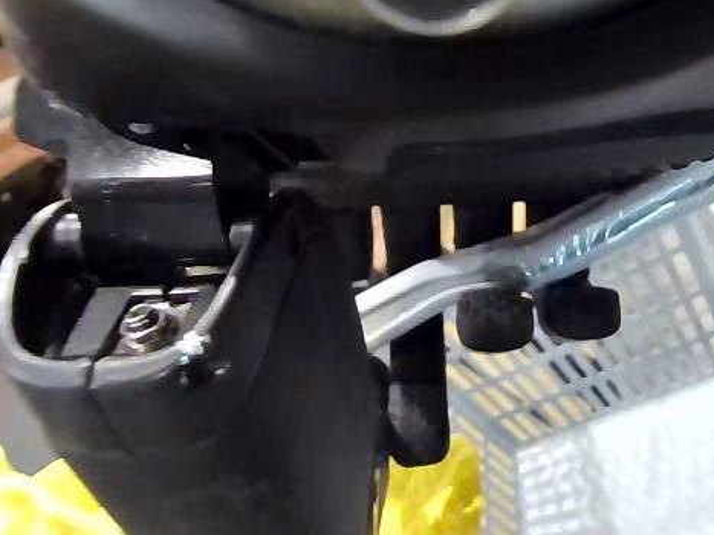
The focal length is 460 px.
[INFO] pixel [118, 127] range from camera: 56 mm
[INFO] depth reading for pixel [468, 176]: 61 mm
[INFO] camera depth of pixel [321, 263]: 66 mm
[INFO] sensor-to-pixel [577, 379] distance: 338 mm
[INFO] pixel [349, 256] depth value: 106 mm
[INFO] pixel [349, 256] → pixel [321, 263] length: 41 mm
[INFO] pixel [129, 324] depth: 53 mm
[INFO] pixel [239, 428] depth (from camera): 53 mm
